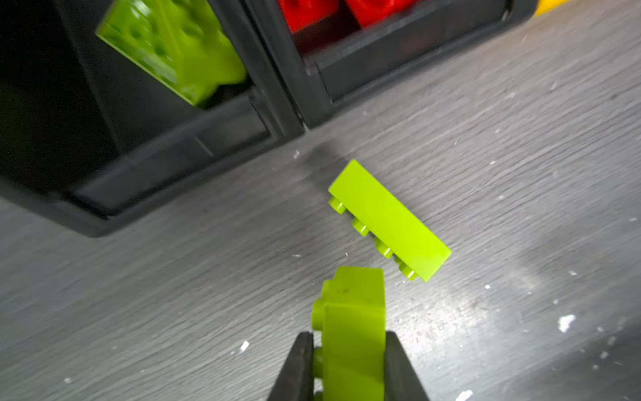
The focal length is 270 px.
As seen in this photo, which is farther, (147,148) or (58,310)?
(58,310)

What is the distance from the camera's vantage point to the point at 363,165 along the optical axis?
0.157 metres

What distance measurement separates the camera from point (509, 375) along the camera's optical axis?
149 millimetres

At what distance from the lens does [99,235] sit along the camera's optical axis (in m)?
0.145

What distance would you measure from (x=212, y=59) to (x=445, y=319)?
181 mm

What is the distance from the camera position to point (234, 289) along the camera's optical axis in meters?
0.169

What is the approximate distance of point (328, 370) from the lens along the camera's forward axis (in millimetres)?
80

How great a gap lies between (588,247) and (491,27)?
13.1 cm

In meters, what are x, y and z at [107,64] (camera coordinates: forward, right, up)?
(0.172, -0.127, 0.077)

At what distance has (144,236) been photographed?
0.175m

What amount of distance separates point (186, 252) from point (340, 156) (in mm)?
110

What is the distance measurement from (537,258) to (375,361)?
0.131 metres

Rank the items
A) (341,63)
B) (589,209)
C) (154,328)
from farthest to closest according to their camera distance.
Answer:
(154,328), (589,209), (341,63)

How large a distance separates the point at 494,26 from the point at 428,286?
131 mm

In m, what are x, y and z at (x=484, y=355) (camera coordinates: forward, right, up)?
(0.150, 0.099, -0.087)

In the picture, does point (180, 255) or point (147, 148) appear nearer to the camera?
point (147, 148)

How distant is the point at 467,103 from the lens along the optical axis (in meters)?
0.149

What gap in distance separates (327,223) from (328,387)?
0.090 meters

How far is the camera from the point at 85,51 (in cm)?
17.3

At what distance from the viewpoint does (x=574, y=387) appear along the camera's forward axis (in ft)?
0.473

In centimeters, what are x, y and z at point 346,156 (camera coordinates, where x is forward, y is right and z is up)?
(15.8, 1.6, 2.5)

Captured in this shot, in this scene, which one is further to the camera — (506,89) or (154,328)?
(154,328)

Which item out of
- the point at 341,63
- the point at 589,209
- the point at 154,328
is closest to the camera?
the point at 341,63
